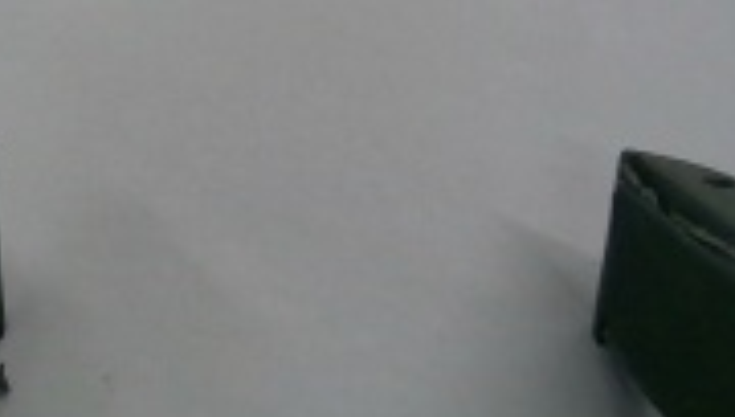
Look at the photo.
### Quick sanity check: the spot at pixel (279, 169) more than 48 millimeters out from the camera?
Yes.

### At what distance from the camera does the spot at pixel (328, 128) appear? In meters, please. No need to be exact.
About 0.12 meters from the camera.

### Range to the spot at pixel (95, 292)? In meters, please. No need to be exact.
About 0.11 meters from the camera.

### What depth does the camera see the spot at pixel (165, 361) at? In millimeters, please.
Maybe 104 millimeters.

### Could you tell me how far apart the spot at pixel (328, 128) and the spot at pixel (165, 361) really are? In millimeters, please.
~39 millimeters

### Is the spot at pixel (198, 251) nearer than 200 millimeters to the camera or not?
Yes.

